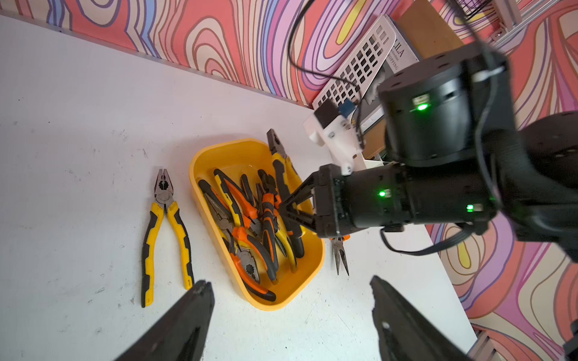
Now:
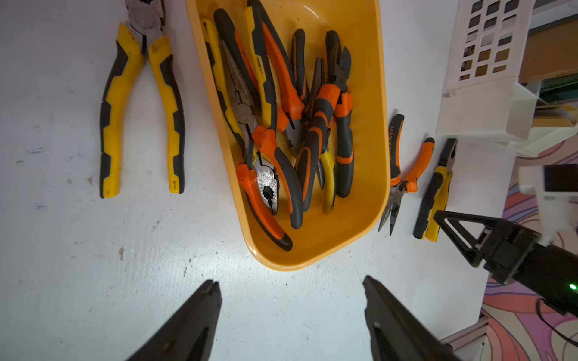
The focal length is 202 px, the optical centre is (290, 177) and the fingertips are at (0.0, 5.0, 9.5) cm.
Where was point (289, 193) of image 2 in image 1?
[263, 261]
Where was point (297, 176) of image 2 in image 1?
[265, 247]
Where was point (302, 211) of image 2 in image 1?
[274, 270]
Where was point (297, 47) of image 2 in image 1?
[244, 183]
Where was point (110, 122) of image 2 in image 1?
[148, 255]
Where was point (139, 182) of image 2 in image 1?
[163, 292]
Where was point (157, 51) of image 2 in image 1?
[172, 209]
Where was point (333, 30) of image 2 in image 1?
[260, 169]
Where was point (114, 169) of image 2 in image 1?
[151, 284]
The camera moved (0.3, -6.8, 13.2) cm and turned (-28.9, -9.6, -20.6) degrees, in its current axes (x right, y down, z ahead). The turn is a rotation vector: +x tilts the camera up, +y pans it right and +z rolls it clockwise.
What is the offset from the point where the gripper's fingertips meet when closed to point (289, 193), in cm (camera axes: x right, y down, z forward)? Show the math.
Same point in image 1: (263, 261)
Lens distortion: small, but non-square pixels can throw off triangulation
Estimated depth ≈ 17.5 cm
Right of the camera = (x - centre x) * depth / focal length = (289 - 290) * 17.5 / 202 = -0.1 cm
Down from the camera = (y - centre y) * depth / focal length = (193 - 177) * 17.5 / 202 = 1.4 cm
Offset = (right, down, depth) - fingertips = (-0.1, 1.4, 17.5) - (0.0, 5.0, 9.5) = (-0.1, -3.6, 8.0) cm
Between the fingers? no
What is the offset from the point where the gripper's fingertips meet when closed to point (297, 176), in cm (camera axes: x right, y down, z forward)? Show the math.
Same point in image 1: (265, 247)
Lens distortion: small, but non-square pixels can throw off triangulation
Estimated depth ≈ 18.0 cm
Right of the camera = (x - centre x) * depth / focal length = (297 - 290) * 18.0 / 202 = 0.6 cm
Down from the camera = (y - centre y) * depth / focal length = (176 - 177) * 18.0 / 202 = -0.1 cm
Offset = (right, down, depth) - fingertips = (0.6, -0.1, 18.0) - (0.0, 5.0, 9.5) = (0.6, -5.1, 8.5) cm
Between the fingers? no
